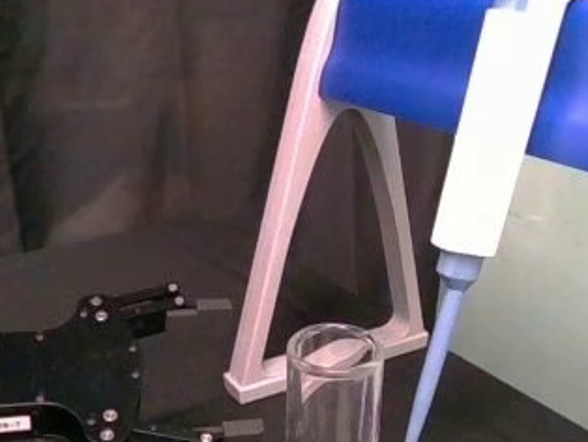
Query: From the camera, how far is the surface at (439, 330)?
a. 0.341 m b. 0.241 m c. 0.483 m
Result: a.
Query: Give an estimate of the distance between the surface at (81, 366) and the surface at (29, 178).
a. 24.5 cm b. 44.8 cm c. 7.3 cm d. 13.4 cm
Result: b.
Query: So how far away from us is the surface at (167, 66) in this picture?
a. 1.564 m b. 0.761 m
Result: b.
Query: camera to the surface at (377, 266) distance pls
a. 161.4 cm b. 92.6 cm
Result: b.
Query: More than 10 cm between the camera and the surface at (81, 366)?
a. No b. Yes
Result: b.
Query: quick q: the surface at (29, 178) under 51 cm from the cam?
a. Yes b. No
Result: b.
